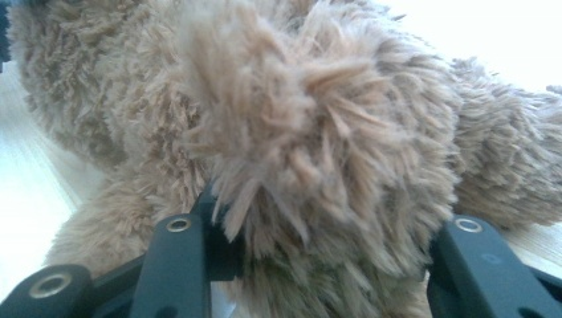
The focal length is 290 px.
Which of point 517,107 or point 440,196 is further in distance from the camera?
point 517,107

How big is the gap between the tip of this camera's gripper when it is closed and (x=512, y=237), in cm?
10.4

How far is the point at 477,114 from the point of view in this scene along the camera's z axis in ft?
0.32

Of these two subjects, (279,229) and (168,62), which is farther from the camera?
(168,62)

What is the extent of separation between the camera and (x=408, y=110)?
0.07 m

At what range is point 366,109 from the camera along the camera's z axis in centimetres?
6.9

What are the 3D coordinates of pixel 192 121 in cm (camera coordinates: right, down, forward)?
(-2.8, -1.2, 9.2)

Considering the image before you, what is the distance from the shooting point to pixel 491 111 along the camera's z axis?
3.84 inches

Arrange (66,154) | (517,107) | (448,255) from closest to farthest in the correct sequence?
(448,255) → (517,107) → (66,154)

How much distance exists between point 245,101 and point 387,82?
3.5 cm

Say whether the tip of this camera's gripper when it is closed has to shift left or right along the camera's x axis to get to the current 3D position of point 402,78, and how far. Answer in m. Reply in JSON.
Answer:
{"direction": "right", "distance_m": 0.022}

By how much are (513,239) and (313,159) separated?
0.12m

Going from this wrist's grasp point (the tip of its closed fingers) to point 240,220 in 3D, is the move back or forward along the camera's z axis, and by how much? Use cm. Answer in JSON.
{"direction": "back", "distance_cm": 4.1}

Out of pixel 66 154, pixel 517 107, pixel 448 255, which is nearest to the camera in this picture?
pixel 448 255

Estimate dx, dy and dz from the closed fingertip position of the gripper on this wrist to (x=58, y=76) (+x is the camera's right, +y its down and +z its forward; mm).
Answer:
(-105, -42, 12)

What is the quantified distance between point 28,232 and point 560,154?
27.3 cm

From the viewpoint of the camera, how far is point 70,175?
0.21 m

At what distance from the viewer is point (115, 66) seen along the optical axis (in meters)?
0.11

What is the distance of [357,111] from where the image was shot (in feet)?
0.22

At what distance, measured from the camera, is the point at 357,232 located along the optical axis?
2.62 inches

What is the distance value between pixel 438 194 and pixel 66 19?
0.15 m

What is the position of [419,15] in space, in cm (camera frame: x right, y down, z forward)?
(16.2, -16.8, 33.4)

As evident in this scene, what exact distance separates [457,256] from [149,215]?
0.10m

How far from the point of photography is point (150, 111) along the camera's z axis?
0.10 m

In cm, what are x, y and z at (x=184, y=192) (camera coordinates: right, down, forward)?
(-3.4, 1.2, 10.2)

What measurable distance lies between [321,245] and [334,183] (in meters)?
0.02

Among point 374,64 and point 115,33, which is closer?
point 374,64
